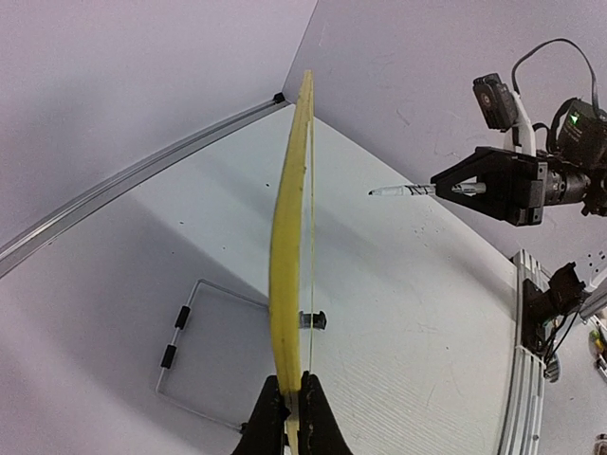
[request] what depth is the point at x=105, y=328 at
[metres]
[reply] Around 0.309 metres.
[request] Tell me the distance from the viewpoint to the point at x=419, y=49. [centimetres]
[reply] The point at x=419, y=49 sits about 58.3 centimetres away.
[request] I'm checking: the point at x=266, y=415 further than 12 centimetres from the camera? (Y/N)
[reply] N
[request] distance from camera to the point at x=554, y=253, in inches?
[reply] 25.0 inches.
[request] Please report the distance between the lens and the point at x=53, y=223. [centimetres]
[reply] Its depth is about 36.8 centimetres.
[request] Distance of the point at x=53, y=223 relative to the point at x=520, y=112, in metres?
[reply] Approximately 0.583 metres.
